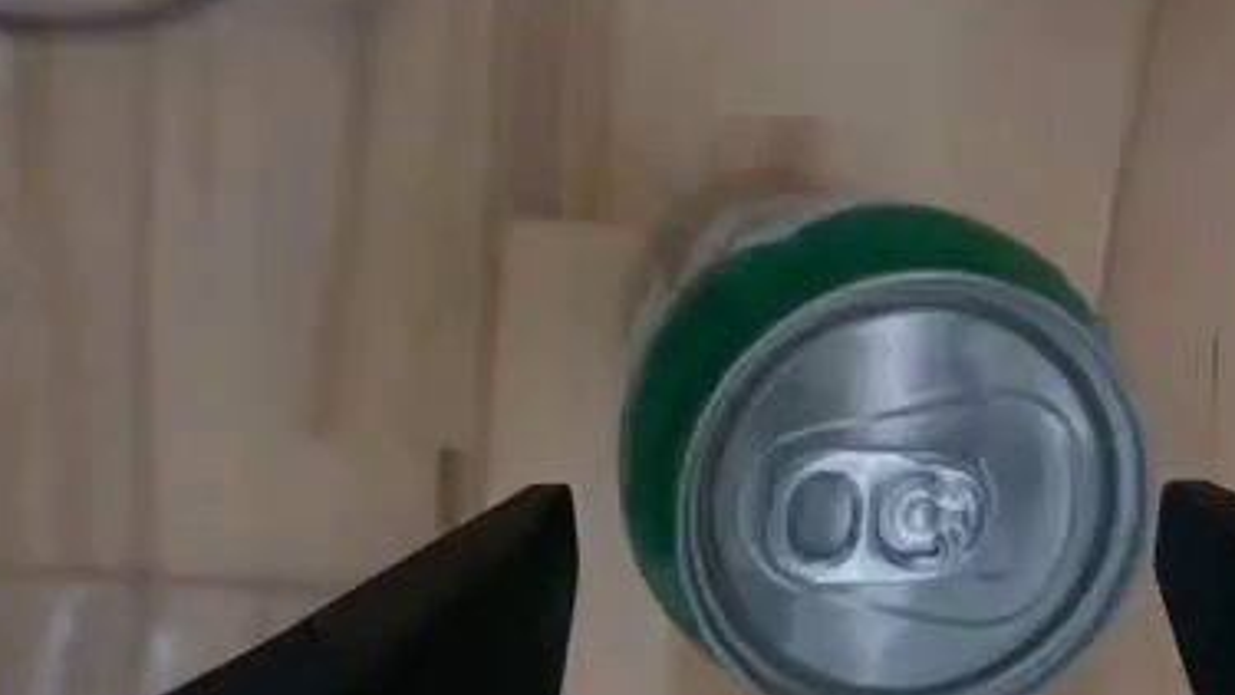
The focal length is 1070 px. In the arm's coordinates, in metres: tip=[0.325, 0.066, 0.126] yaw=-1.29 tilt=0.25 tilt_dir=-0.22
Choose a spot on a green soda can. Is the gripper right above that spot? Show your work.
Green soda can: pixel (887, 449)
Going straight down, the gripper lands at: (844, 515)
Error right in the image ≈ 0.005 m
Error up in the image ≈ 0.007 m
Image right, in the arm's axes = (cos(yaw), sin(yaw)) = (cos(-1.29), sin(-1.29)) = (0.277, -0.961)
Image up, in the arm's axes = (-sin(yaw), cos(yaw)) = (0.961, 0.277)
Move = error right * image right + error up * image up = 0.005 * (0.277, -0.961) + 0.007 * (0.961, 0.277) = (0.008, -0.003) m
Target = tip + move = (0.325, 0.066) + (0.008, -0.003) = (0.333, 0.063) m
Distance to move = sqrt(0.008^2 + (-0.003)^2) = 0.009 m
Lined up (within 0.02 m)? 0.009 < 0.02, so yes
